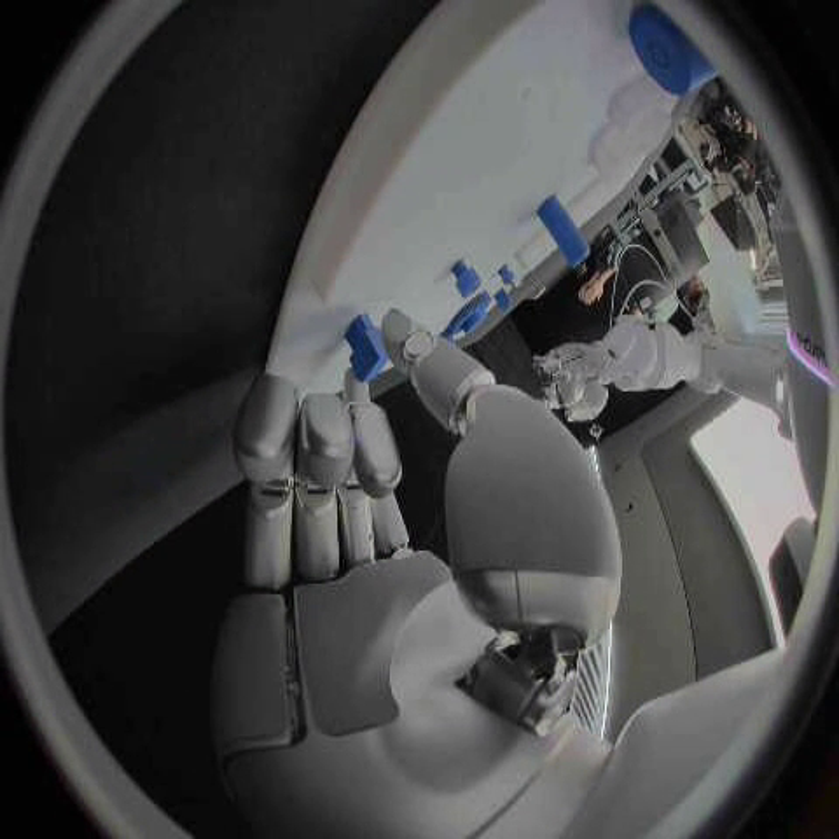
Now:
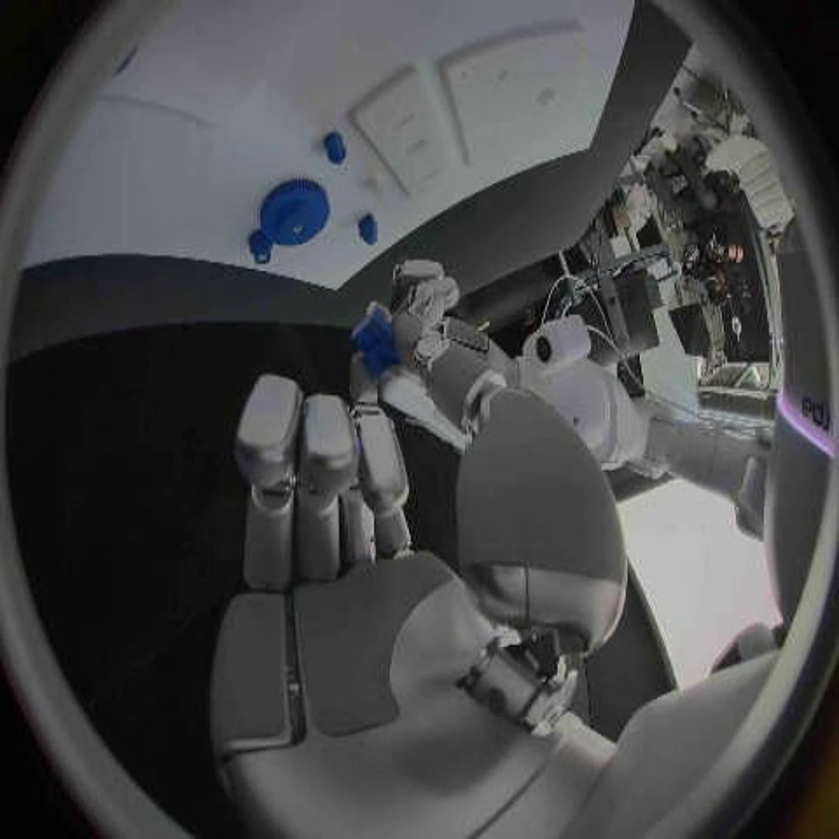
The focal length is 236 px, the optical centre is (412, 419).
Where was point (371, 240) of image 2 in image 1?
[507, 308]
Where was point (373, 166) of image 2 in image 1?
[514, 267]
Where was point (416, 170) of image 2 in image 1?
[537, 257]
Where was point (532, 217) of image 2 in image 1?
[591, 225]
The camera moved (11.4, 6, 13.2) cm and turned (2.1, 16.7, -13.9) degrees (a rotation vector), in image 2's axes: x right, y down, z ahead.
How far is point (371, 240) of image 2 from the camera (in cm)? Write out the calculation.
Same point in image 1: (507, 308)
Lens distortion: too large to triangulate
Depth by eye ≈ 22.3 cm
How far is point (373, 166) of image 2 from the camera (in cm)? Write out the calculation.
Same point in image 1: (514, 267)
Lens distortion: too large to triangulate
Depth by eye ≈ 15.8 cm
